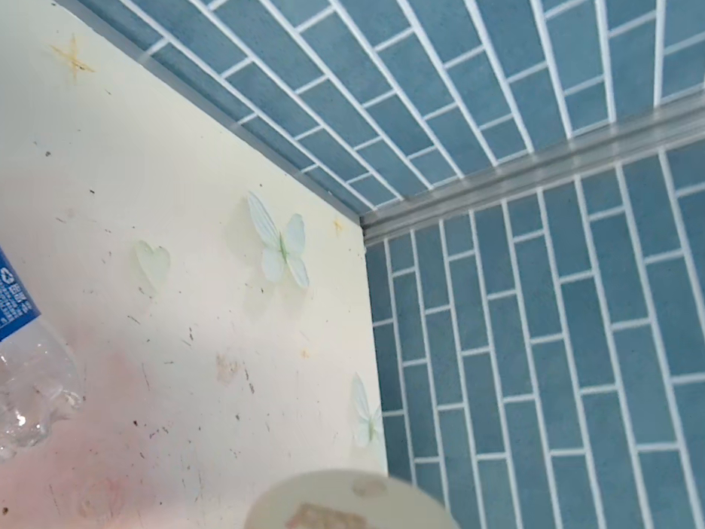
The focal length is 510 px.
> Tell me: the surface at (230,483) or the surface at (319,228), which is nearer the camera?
surface at (230,483)
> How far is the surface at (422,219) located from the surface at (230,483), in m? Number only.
0.489
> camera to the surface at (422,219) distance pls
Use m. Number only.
0.768
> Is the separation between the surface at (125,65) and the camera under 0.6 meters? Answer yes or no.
yes
